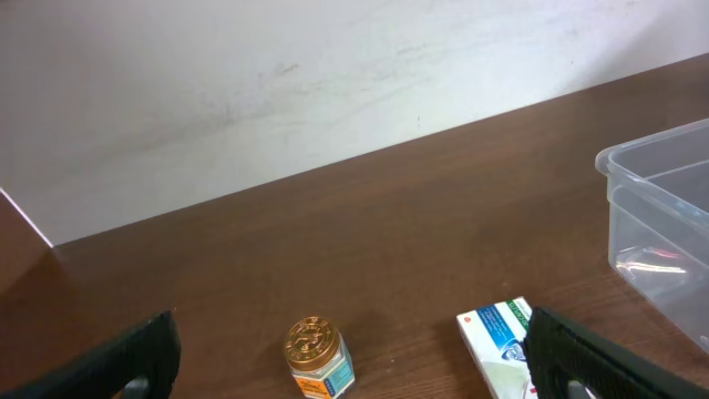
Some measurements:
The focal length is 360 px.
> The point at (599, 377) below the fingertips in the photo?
yes
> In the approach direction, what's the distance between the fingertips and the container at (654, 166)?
approximately 7.2 inches
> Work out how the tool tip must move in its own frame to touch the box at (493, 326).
3.8 inches to the right, 4.5 inches down, 4.4 inches forward
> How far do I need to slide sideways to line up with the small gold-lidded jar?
0.9 inches to the left
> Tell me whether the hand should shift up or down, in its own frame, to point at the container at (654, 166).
down
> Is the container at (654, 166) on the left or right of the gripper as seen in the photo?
right
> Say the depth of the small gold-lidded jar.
approximately 9.3 inches
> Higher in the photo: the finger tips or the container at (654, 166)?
the container at (654, 166)
